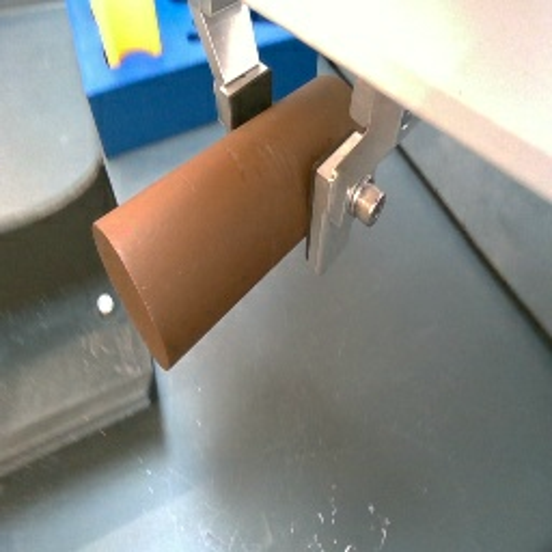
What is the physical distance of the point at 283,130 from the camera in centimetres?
11.8

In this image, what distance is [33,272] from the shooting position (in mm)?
216

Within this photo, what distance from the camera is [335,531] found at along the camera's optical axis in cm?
17.4

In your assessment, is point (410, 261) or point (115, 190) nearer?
point (410, 261)

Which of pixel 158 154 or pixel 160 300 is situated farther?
pixel 158 154

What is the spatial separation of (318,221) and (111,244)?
63 millimetres

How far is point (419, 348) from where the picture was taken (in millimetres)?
225

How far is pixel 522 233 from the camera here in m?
0.239

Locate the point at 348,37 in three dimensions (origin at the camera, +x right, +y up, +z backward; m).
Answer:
(0.016, 0.036, -0.068)

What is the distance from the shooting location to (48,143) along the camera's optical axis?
32.5cm

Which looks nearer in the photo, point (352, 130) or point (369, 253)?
point (352, 130)

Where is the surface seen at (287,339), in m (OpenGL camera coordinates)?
(0.012, -0.032, -0.227)

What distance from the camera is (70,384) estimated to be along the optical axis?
0.201 meters

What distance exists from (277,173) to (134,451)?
0.151 metres

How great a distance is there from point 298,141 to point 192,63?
228 mm

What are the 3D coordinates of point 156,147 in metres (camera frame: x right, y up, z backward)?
(-0.110, 0.093, -0.324)

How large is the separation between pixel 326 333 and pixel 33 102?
0.361 metres

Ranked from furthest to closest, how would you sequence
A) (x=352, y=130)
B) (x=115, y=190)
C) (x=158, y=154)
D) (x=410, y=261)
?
(x=158, y=154) → (x=115, y=190) → (x=410, y=261) → (x=352, y=130)

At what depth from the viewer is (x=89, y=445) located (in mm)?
192

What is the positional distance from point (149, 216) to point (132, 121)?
24.4 centimetres

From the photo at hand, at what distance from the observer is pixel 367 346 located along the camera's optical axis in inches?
8.89

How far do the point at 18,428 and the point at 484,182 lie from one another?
341mm

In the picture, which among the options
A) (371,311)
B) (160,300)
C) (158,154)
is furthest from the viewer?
(158,154)
